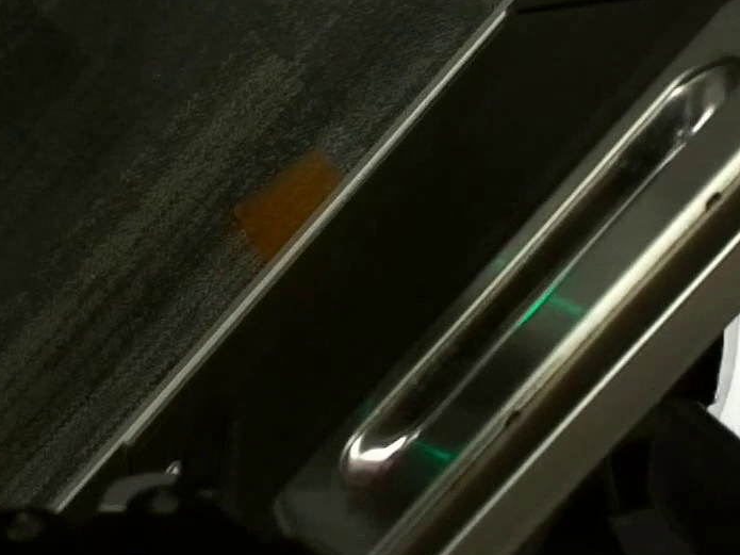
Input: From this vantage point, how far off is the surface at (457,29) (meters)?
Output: 0.968 m.
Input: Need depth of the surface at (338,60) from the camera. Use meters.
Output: 0.931 m from the camera.
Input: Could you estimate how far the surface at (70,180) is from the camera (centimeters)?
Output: Around 86.6 cm.
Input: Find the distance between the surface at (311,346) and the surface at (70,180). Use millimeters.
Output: Looks like 416 mm.
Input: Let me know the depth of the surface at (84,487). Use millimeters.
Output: 783 mm from the camera.
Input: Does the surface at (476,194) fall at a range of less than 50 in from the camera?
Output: yep
